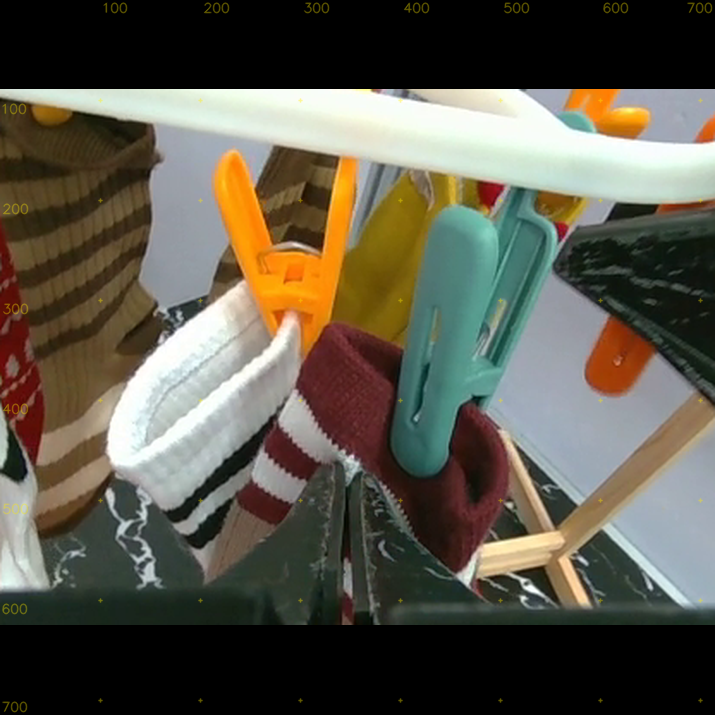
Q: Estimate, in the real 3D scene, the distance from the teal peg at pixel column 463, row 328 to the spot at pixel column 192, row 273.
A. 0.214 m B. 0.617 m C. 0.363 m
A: B
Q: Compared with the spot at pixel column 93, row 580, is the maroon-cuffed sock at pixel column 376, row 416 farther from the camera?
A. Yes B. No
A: B
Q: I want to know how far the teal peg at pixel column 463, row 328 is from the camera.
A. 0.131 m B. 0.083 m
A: A
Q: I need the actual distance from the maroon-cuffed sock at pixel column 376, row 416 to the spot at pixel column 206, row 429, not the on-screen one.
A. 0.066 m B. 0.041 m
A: B
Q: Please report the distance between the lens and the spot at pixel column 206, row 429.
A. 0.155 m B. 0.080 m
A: A
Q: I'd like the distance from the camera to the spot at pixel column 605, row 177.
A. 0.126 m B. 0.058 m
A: A
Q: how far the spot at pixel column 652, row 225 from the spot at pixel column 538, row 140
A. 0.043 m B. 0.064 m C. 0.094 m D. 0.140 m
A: A
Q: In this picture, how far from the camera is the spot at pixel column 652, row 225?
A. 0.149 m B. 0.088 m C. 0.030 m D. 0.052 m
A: A
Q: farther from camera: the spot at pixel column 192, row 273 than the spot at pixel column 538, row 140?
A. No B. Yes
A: B
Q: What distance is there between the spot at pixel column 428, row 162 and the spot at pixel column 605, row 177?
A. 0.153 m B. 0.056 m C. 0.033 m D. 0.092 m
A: C
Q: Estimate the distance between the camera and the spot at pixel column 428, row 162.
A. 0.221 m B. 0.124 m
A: B
